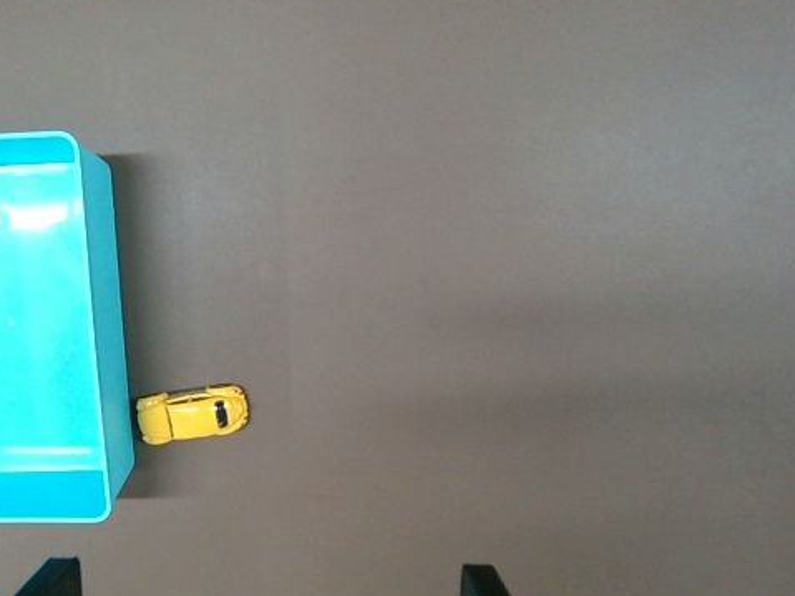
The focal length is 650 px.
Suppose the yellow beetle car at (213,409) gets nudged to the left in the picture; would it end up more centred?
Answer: no
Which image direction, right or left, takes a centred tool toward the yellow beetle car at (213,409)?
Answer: left
